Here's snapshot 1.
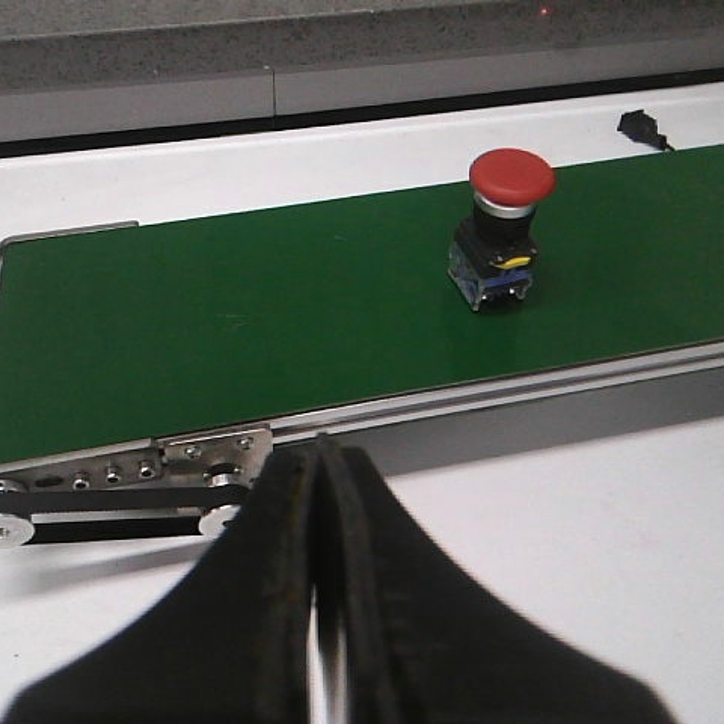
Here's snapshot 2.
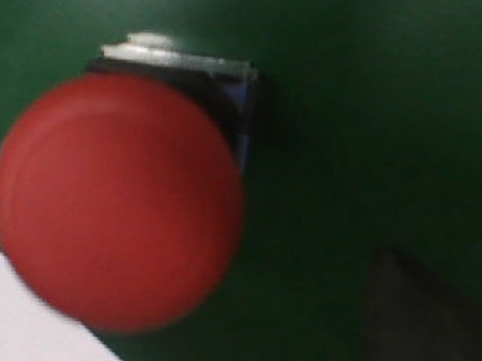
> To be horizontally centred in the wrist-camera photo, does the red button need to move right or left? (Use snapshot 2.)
Right.
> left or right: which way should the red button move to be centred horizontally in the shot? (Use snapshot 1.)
Left.
